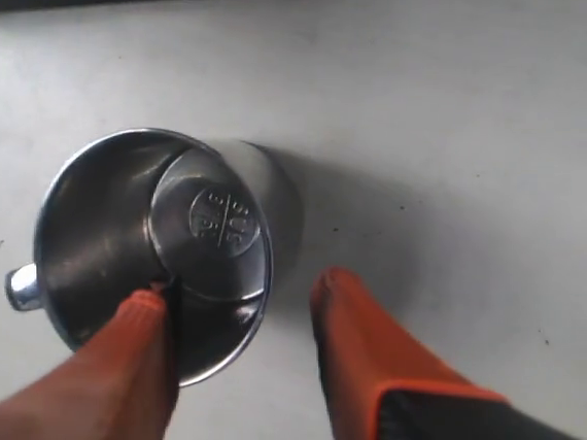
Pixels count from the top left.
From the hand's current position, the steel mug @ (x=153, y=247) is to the left.
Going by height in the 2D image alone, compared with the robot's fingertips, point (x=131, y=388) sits lower.
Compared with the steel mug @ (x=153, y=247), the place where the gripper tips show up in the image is lower.
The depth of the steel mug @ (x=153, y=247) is 22.5 cm.
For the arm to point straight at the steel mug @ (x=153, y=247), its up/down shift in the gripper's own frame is 3.7 cm down.
